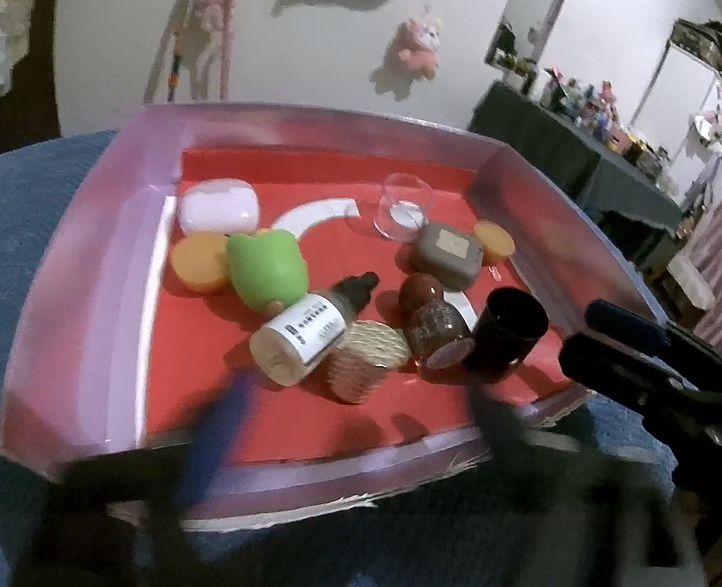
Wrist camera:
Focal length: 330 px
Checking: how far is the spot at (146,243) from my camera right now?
178 millimetres
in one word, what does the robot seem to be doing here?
picking
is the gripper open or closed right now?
the gripper is open.
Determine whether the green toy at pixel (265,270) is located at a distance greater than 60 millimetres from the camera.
Yes
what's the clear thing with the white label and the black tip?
a dropper bottle
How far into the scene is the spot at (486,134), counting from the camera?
1277 millimetres
